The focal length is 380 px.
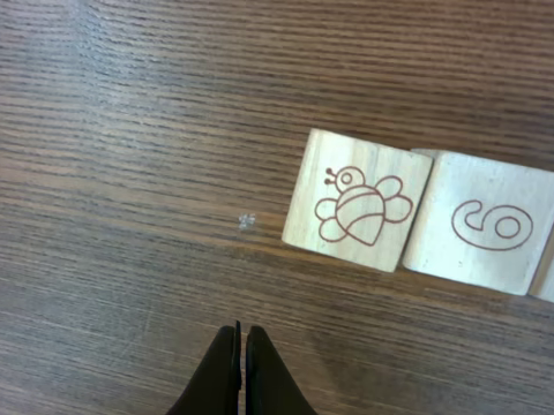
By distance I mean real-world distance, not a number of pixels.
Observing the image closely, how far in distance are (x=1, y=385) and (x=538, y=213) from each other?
0.667 ft

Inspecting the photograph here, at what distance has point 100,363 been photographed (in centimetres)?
14.4

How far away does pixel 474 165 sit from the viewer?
91mm

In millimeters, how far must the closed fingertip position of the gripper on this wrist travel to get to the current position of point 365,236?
41

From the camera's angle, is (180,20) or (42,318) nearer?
(180,20)

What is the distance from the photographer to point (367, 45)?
0.382 feet

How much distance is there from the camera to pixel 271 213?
128 mm

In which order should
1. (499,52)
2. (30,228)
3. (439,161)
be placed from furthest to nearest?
(30,228)
(499,52)
(439,161)

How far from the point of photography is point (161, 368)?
142mm

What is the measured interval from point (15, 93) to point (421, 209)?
14.2cm

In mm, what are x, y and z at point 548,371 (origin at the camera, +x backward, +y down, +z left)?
(-129, 53, -87)

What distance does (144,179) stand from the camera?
0.130m

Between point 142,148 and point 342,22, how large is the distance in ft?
0.252

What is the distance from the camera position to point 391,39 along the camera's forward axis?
0.379 ft

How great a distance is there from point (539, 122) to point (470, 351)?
0.246ft

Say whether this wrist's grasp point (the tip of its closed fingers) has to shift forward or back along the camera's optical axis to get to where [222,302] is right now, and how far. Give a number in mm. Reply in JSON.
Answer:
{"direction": "forward", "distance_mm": 41}

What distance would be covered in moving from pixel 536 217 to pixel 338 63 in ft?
0.221

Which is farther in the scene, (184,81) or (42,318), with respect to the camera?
(42,318)

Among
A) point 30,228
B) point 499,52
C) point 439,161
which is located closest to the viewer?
point 439,161

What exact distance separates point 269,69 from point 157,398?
131mm

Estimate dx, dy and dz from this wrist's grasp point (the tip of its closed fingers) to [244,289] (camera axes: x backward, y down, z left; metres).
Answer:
(-0.039, -0.005, 0.003)

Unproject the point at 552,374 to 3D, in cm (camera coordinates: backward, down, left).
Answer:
(-12.9, 5.4, -8.8)

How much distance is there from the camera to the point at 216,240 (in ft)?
0.430

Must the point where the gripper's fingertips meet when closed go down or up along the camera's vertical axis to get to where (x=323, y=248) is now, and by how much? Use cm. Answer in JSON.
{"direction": "up", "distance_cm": 2.4}

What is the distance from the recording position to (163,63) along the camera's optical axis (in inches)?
4.82

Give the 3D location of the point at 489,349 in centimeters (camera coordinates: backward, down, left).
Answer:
(-13.0, 4.7, -7.0)

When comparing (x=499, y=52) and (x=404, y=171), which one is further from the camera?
(x=499, y=52)
